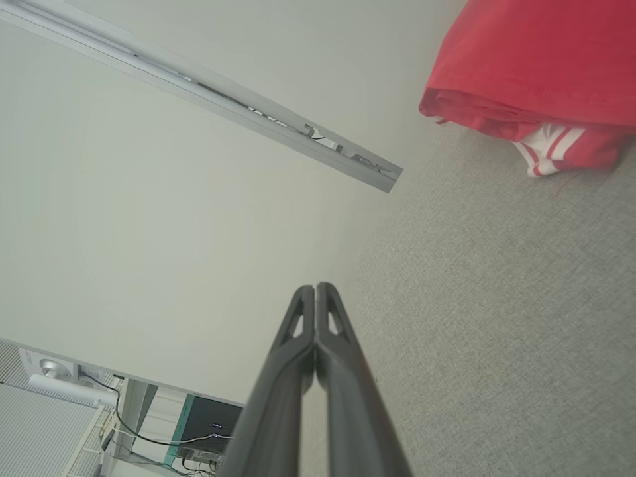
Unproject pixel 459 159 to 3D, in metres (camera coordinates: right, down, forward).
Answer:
(0.147, -0.082, 0.350)

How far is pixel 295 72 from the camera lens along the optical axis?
70.5 cm

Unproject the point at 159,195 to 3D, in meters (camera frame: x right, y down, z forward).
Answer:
(-0.404, -0.110, 0.830)

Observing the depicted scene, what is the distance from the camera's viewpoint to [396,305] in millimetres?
336

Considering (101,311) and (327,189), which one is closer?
(327,189)

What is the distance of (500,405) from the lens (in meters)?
0.19

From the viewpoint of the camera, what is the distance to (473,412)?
0.679 feet

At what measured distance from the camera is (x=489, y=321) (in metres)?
0.22

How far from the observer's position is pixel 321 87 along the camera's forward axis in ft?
2.35

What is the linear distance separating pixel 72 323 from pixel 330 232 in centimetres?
90.2

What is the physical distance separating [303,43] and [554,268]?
65.4 centimetres

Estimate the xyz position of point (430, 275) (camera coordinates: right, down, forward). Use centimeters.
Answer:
(10.5, 3.5, 30.6)

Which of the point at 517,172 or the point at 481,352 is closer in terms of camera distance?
the point at 481,352

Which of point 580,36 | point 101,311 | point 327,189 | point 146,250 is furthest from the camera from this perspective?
point 101,311

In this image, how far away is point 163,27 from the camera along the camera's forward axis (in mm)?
669

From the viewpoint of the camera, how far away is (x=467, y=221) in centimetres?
29.2

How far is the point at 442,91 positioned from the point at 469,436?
9.59 inches

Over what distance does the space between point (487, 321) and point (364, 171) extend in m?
0.61

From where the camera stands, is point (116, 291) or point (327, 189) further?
point (116, 291)

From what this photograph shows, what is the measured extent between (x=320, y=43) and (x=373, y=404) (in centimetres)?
74.6

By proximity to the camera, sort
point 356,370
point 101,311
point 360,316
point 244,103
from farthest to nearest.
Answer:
point 101,311, point 244,103, point 360,316, point 356,370

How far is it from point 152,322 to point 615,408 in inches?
44.41

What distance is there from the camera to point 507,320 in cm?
21.2
